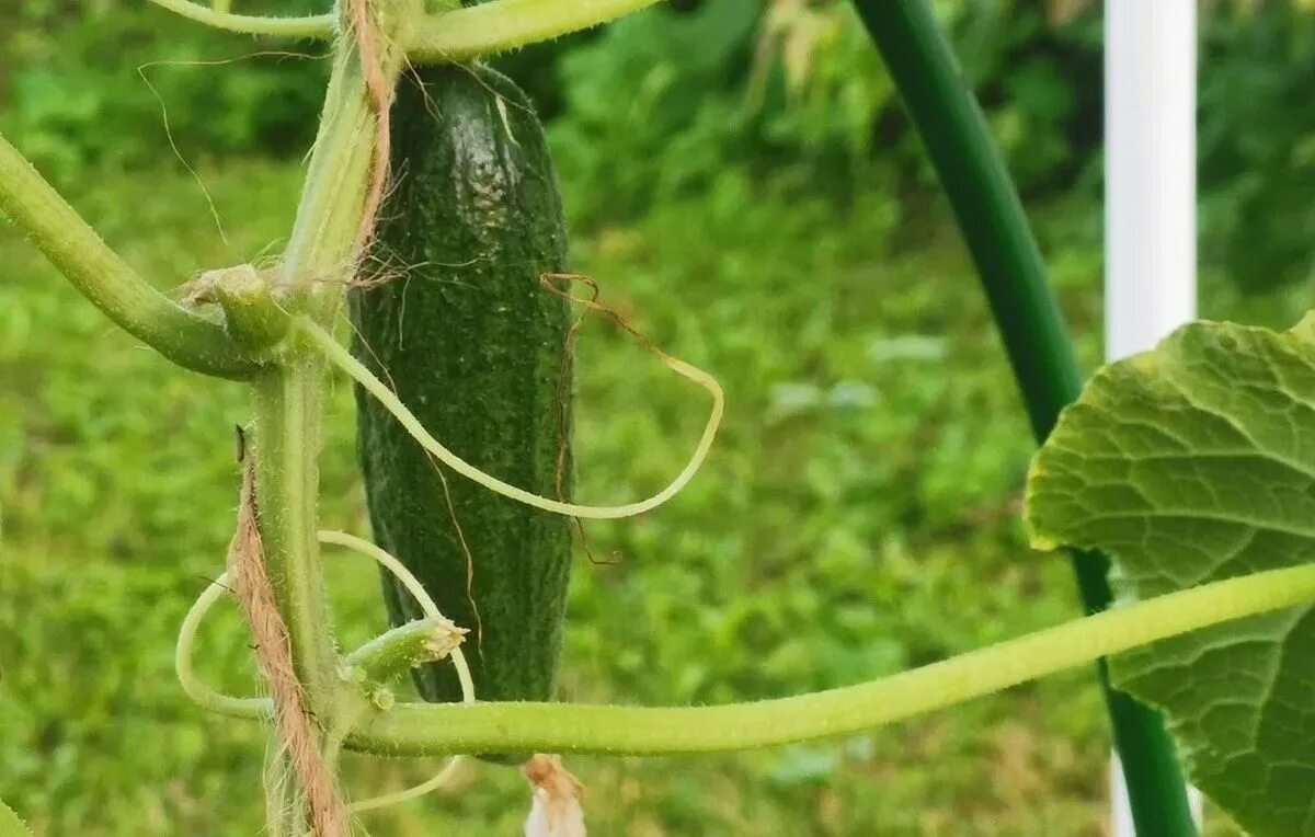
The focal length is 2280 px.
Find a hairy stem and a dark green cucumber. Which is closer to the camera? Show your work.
Hairy stem: pixel (296, 518), depth ≈ 41.6 cm
Dark green cucumber: pixel (472, 376), depth ≈ 48.8 cm
Comparison: 41.6 < 48.8
Answer: hairy stem
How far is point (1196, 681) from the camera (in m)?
0.525
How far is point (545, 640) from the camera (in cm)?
52.1
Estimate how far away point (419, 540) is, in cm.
50.2
